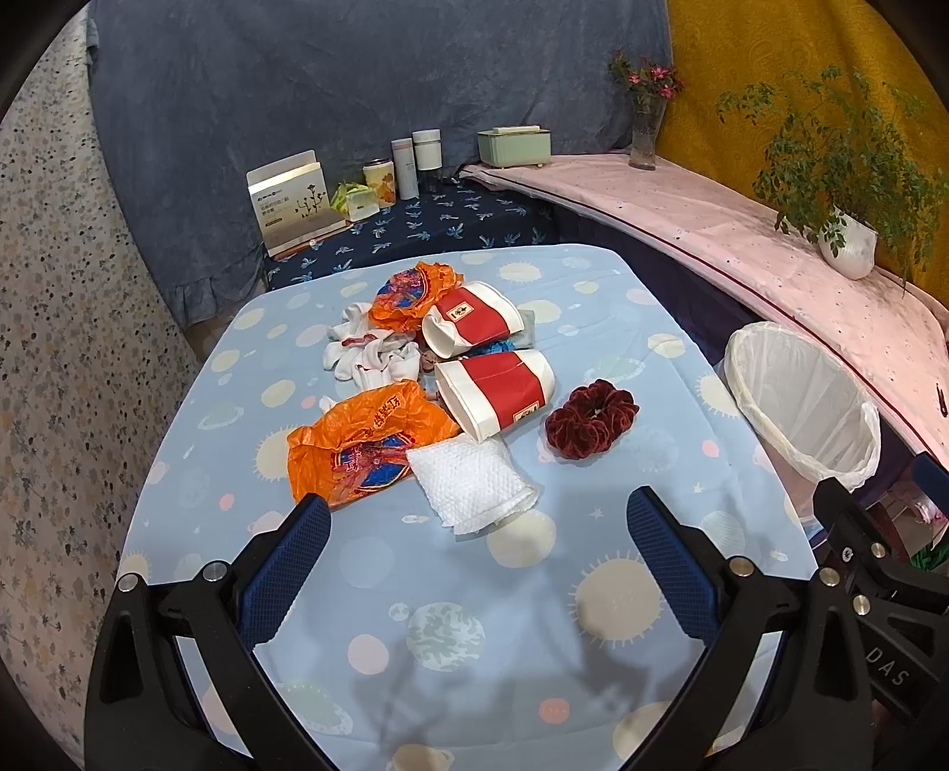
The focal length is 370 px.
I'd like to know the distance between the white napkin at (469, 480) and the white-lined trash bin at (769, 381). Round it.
48 centimeters.

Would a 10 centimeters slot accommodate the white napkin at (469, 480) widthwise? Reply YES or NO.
YES.

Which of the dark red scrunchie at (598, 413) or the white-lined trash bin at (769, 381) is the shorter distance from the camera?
The dark red scrunchie.

